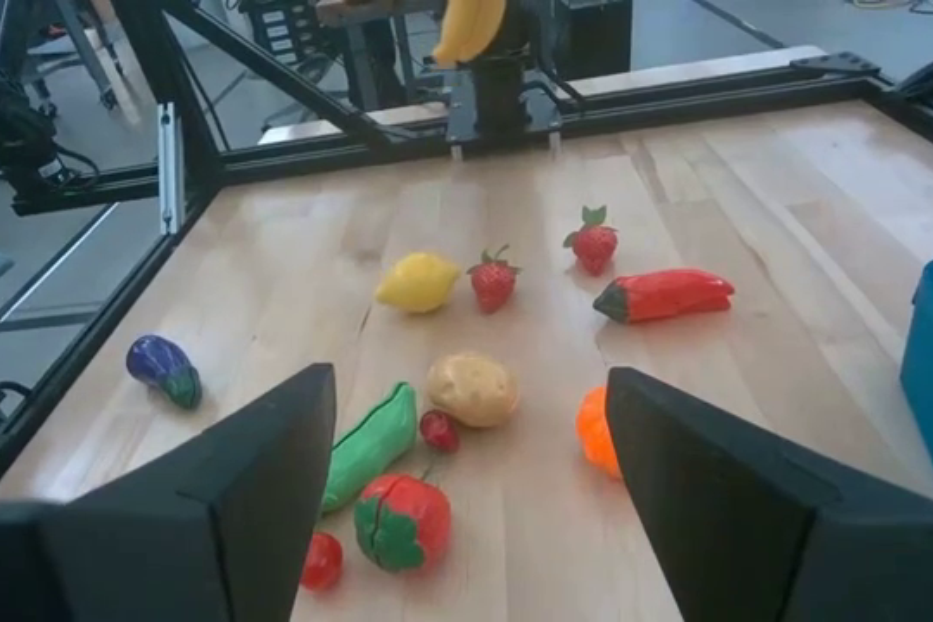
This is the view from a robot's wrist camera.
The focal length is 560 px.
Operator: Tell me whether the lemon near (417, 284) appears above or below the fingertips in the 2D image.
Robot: above
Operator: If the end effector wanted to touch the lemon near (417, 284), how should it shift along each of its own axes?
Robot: left by 1.4 cm, then down by 7.2 cm, then forward by 29.3 cm
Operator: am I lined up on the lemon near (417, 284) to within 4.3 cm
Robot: no
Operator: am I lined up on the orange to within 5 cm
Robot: no
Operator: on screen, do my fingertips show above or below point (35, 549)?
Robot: above
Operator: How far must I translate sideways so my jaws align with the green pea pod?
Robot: left by 3.4 cm
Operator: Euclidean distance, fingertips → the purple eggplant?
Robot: 34.0 cm
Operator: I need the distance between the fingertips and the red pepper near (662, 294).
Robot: 28.9 cm
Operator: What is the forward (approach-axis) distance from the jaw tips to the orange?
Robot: 14.0 cm
